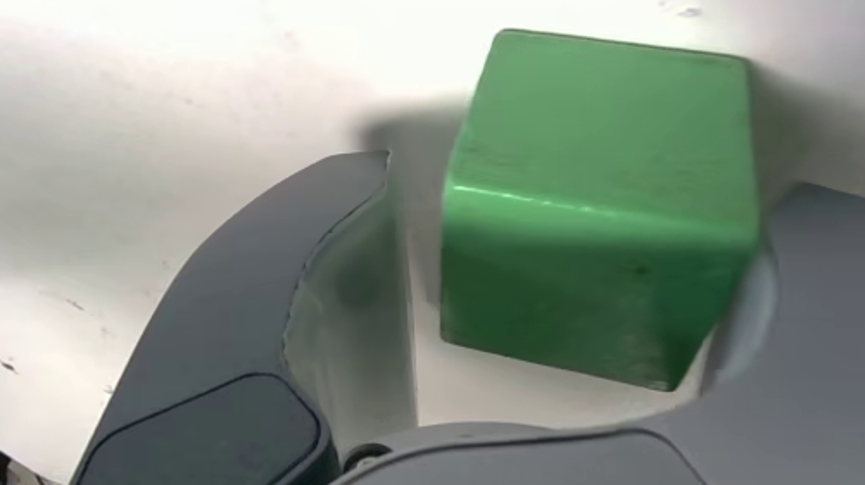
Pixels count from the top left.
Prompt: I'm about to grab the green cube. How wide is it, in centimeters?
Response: 4 centimeters

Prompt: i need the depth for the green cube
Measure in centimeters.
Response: 9 centimeters

